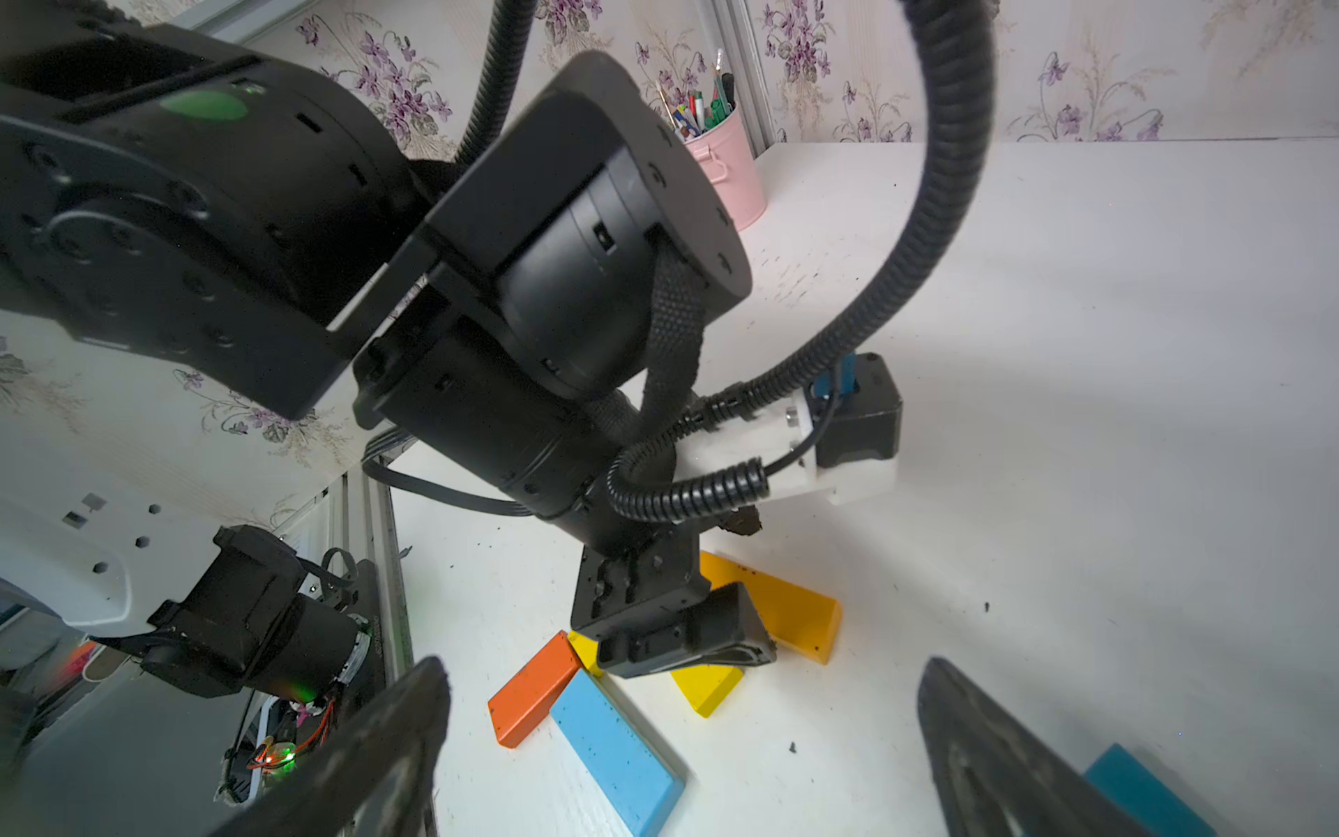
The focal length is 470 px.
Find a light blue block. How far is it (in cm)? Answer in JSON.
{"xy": [639, 782], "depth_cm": 23.3}
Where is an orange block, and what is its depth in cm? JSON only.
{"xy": [518, 707], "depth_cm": 28.7}
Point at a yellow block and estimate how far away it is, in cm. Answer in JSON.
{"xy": [802, 617], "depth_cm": 24.6}
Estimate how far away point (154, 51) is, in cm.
11.2
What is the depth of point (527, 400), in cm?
15.7
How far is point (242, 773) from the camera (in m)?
0.357
